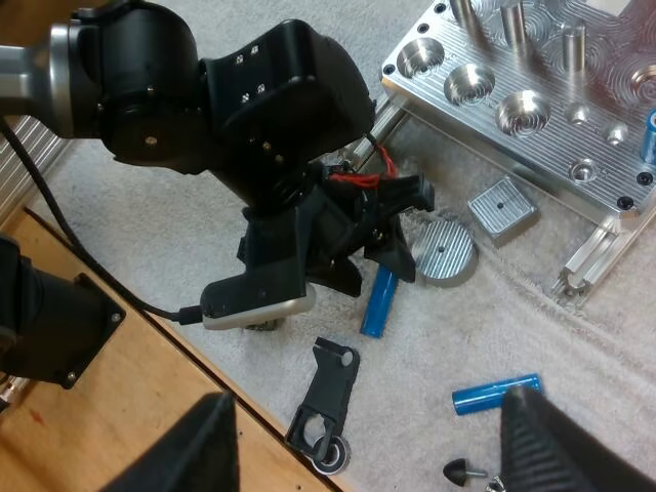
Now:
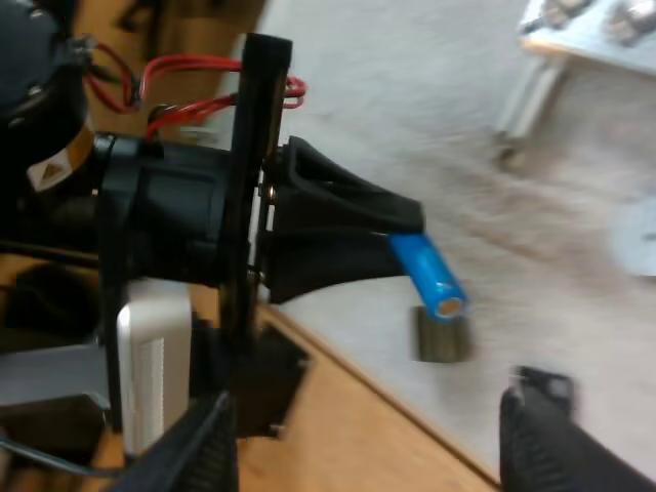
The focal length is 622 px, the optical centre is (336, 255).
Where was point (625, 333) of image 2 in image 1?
[406, 325]
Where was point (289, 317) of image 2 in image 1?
[106, 271]
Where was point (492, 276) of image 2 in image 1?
hidden
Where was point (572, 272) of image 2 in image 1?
[376, 271]
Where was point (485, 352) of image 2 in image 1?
[292, 326]
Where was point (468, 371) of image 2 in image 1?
[275, 341]
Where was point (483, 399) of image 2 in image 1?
[283, 366]
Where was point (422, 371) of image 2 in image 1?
[233, 337]
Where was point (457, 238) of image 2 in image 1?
hidden
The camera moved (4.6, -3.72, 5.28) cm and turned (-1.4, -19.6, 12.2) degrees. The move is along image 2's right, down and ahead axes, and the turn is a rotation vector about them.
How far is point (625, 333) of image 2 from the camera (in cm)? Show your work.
Same point in image 1: (406, 325)
Lens distortion: small
Without the rotation = (406, 325) rotated by (1.4, 19.6, -12.2) degrees = (651, 274)
Disparity in y = 274 − 333 = -59 px
Pixels from centre = 274 − 255 = 19 px
Depth = (focal length × move down − pixels from centre × move ahead) ÷ disparity = (622 × (-3.72) − 19 × 5.28) ÷ (-59) = (-2313.84 − 100.32) ÷ (-59) = -2414.16 ÷ (-59) = 40.9 cm
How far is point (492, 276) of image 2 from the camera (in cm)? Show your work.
Same point in image 1: hidden, so can't triangulate
Depth ≈ 48.5 cm
